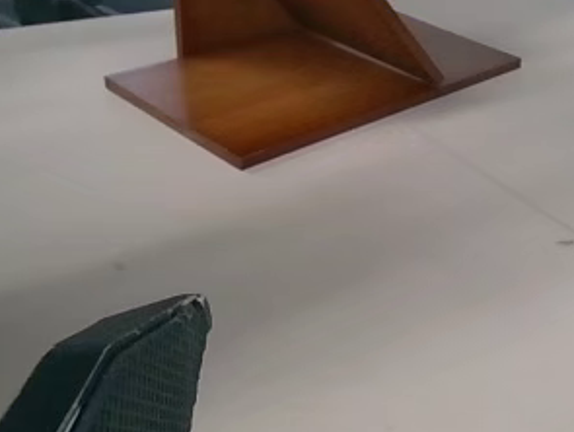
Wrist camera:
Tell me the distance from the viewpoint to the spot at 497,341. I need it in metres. 0.347 m.
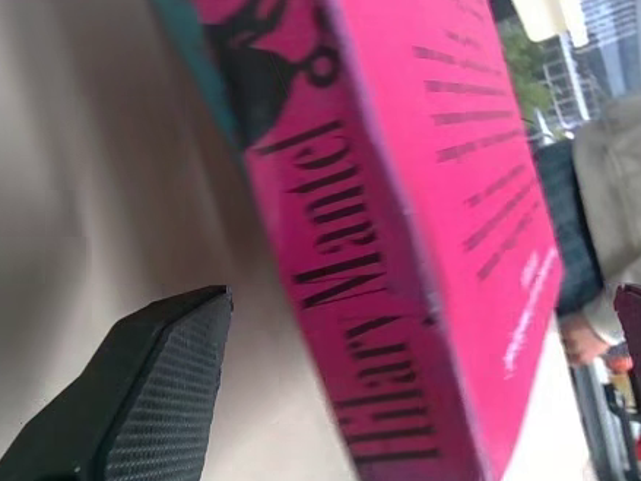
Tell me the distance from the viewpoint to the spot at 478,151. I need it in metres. 0.149 m.
